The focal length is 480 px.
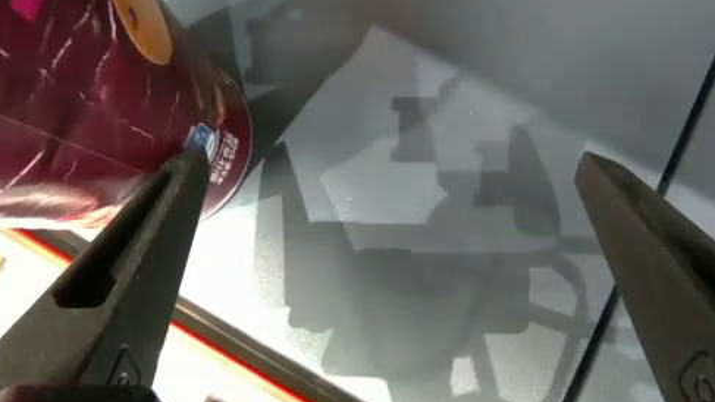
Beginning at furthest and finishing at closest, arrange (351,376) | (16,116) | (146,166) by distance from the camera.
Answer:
(351,376), (146,166), (16,116)

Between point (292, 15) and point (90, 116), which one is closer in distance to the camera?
point (90, 116)

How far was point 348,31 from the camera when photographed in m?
0.204

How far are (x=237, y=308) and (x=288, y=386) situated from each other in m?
0.035

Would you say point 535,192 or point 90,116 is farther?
point 535,192

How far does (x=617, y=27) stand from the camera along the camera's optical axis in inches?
7.62

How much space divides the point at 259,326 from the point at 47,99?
127mm

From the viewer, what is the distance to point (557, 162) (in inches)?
7.65

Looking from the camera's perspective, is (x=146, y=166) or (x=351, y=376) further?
(x=351, y=376)

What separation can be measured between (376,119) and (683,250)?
13.0 cm

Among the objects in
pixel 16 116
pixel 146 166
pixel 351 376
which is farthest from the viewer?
pixel 351 376

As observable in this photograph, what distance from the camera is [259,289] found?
188 mm

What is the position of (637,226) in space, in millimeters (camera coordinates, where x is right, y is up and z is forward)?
(55, -5, 95)

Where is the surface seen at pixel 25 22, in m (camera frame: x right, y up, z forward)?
(-0.049, 0.026, 0.070)

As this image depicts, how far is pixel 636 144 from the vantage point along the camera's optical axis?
191 mm

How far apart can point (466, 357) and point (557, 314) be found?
3.8 cm

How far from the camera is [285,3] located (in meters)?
0.207

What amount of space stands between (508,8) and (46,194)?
179mm

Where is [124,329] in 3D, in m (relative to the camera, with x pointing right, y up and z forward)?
(-0.037, -0.020, 0.078)

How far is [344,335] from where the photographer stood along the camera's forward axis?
18.5 cm

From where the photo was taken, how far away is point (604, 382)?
18.1 centimetres

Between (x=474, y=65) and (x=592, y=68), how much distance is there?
0.155 ft

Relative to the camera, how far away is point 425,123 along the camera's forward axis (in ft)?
0.652
